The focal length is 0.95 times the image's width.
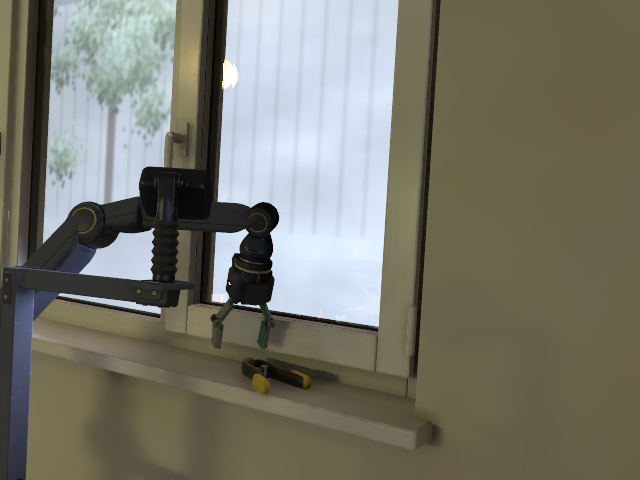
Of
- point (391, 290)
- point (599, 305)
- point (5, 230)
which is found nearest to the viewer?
point (599, 305)

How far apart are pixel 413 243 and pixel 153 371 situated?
0.534 metres

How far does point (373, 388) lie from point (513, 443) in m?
0.273

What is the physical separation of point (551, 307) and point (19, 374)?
747 millimetres

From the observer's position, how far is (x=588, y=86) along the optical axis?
31.30 inches

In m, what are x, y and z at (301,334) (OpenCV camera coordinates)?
(-0.033, 0.171, 1.103)

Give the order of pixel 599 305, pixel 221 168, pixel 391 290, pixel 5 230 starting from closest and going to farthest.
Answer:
pixel 599 305 < pixel 391 290 < pixel 5 230 < pixel 221 168

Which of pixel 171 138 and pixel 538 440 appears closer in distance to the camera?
pixel 538 440

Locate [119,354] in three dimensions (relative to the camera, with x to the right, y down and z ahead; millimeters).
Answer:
(-397, 227, 1211)

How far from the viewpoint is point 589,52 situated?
79.5 centimetres

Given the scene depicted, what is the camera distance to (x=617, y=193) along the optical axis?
0.776 meters

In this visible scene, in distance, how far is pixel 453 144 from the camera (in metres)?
0.890

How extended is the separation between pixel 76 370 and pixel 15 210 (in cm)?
52.5

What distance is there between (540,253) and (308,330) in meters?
0.442

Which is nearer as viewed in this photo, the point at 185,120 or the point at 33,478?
the point at 185,120

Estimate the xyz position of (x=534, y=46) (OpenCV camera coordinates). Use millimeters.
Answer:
(292, -263, 831)

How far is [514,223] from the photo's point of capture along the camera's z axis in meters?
0.844

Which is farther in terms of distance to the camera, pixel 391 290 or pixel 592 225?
pixel 391 290

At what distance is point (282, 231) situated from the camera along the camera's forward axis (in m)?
3.203

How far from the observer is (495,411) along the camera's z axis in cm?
85.6

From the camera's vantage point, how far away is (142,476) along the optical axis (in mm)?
1227

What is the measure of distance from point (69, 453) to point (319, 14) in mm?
2437

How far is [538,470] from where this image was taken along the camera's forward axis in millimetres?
825
